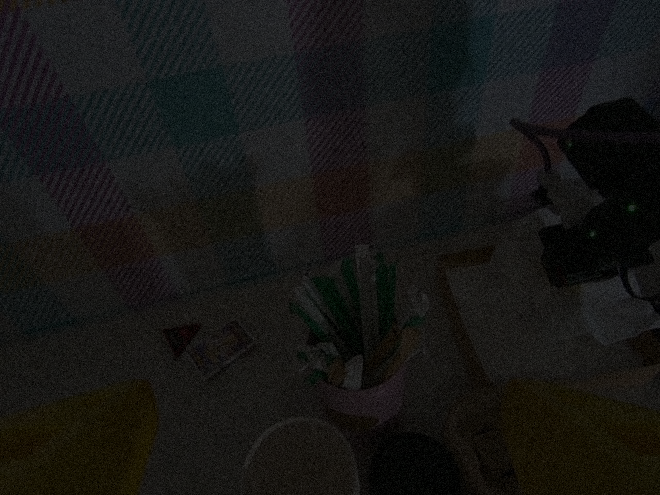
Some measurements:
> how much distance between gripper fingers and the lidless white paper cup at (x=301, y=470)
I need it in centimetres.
34.7
